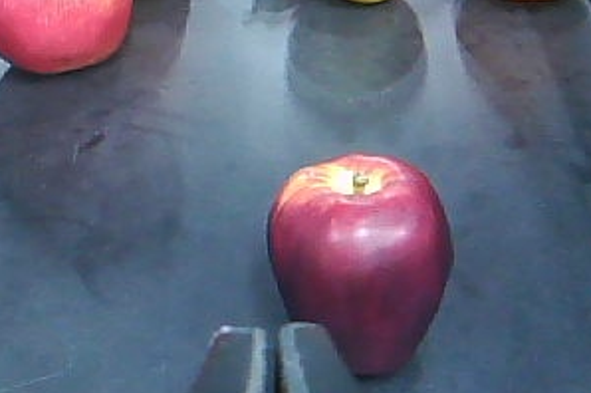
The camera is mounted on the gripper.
**Question:** Grasp planning: width of the bright red apple at (357, 225)?
[a] 7 centimeters
[b] 3 centimeters
[c] 2 centimeters
**Answer:** [a] 7 centimeters

